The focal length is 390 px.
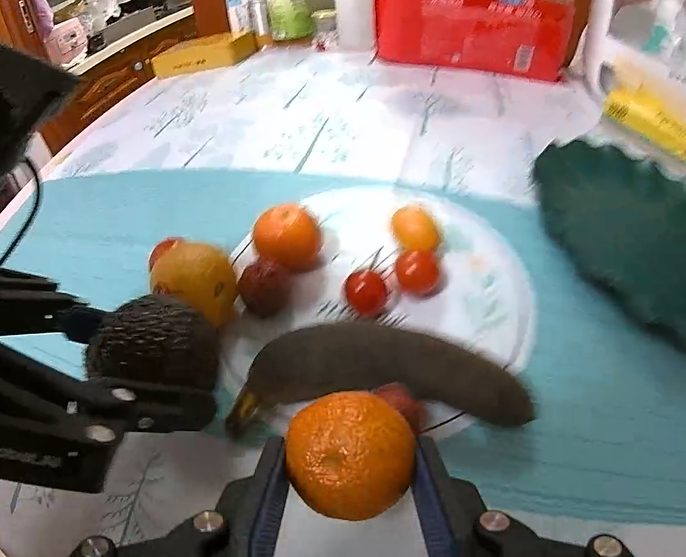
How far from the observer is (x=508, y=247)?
0.26 meters

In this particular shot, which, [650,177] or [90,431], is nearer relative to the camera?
[90,431]

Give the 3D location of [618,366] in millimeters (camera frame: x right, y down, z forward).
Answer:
(166, 46, 189)

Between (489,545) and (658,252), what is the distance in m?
0.30

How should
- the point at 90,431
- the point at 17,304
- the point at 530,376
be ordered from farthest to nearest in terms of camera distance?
1. the point at 530,376
2. the point at 17,304
3. the point at 90,431

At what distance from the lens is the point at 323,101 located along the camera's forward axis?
0.43 m

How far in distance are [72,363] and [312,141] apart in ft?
0.93

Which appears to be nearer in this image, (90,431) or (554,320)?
(90,431)

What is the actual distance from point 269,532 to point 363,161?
30.9cm

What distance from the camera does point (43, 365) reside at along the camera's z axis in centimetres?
9.2

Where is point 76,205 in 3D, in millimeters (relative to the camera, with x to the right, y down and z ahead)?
(-292, -94, 355)

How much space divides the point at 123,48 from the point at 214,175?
147.9cm

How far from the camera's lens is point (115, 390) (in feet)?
0.36

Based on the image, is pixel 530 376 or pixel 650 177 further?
pixel 650 177

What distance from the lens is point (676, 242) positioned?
249 mm

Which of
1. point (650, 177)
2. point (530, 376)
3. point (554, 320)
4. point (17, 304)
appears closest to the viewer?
point (17, 304)

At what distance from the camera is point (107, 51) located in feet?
3.75

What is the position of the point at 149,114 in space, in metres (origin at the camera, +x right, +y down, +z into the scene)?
(-0.283, -0.255, 0.495)

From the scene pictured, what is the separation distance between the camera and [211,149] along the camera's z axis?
0.38m

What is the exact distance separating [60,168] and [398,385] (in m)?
0.55

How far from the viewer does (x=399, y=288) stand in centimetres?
23.6

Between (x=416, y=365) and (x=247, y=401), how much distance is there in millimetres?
83

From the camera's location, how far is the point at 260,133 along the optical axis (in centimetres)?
39.0
